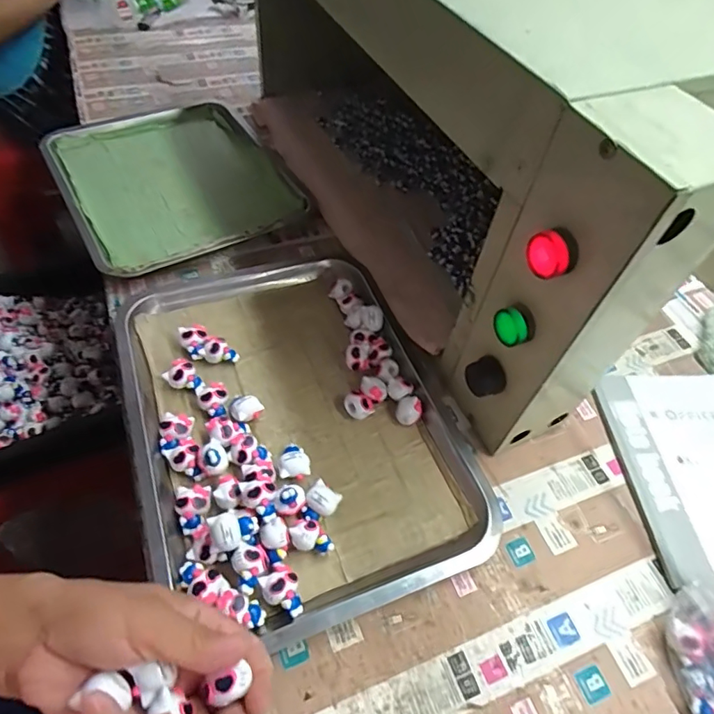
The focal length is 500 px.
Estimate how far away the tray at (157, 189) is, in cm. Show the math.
Opposite edges: (70, 214), (266, 148)
Real span ~ 27.5 cm
Span in the image = sqrt((266 - 70)**2 + (214 - 148)**2) = 207 px
Depth = focal length * real span / span in the image = 500 * 27.5 / 207 = 66.4 cm
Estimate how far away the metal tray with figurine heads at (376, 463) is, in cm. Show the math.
Opposite edges: (175, 282), (321, 632)
Real span ~ 34.1 cm
Span in the image = sqrt((321 - 175)**2 + (632 - 282)**2) = 379 px
Depth = focal length * real span / span in the image = 500 * 34.1 / 379 = 45.0 cm
